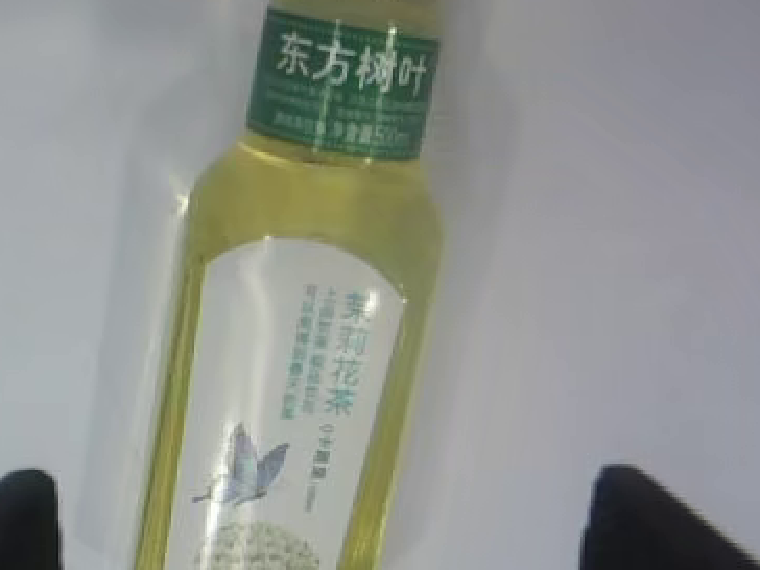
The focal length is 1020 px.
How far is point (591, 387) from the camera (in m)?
0.285
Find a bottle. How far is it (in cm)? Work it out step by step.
Position in the image: (314, 228)
Opposite edges: (177, 285), (425, 325)
Size in pixels = √((425 − 177)² + (325 − 285)²) = 251 px
Physical size ≈ 5.6 cm
Depth = focal length × physical size / size in pixels = 1020 × 5.6 / 251 = 22.8 cm
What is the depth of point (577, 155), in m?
0.269
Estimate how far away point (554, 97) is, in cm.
26.5
